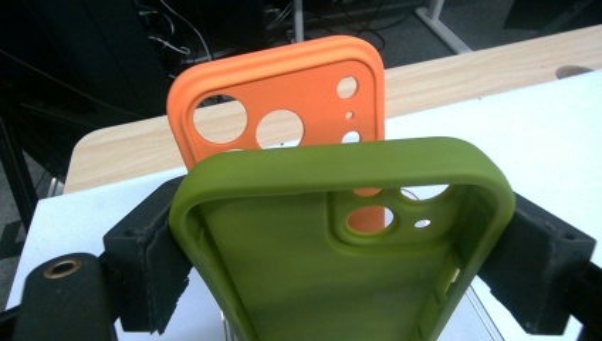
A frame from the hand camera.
### What's the distance from my viewpoint to the olive-green phone case at (x=298, y=283)?
(1) 7.9 inches (2) 3.8 inches
(2) 3.8 inches

### What's the distance from my viewpoint to the orange phone case at (x=284, y=85)?
(1) 2.1 inches (2) 3.9 inches (3) 7.6 inches (4) 14.5 inches
(2) 3.9 inches

### What's the distance from my viewpoint to the surface at (x=296, y=210)?
(1) 3.0 inches (2) 1.4 inches (3) 0.7 inches
(1) 3.0 inches

### What's the distance from my viewpoint to the surface at (x=506, y=154)?
(1) 1.5 inches (2) 5.4 inches (3) 2.9 inches (4) 10.2 inches
(4) 10.2 inches

### What's the distance from my viewpoint to the surface at (x=551, y=134)?
(1) 1.9 inches (2) 10.6 inches (3) 3.3 inches (4) 5.9 inches
(2) 10.6 inches

